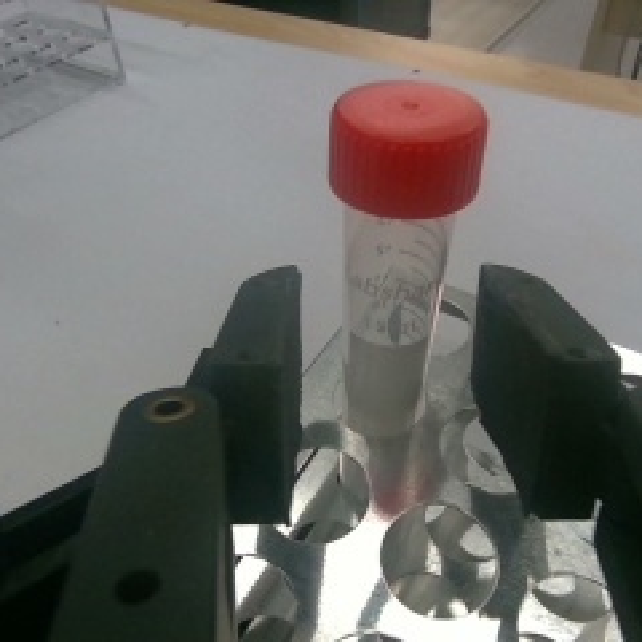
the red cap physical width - 2.0 centimetres
